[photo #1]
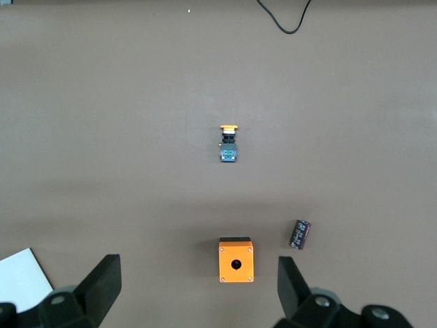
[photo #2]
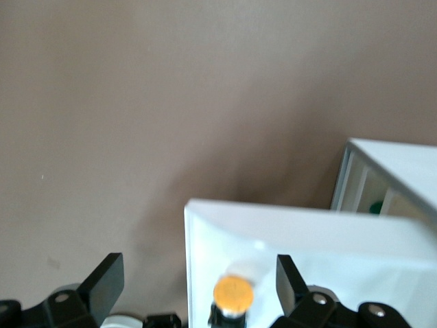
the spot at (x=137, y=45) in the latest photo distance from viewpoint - 0.401m.
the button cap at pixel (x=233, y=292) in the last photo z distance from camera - 0.253m.
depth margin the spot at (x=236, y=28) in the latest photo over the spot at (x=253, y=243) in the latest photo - 0.169m.
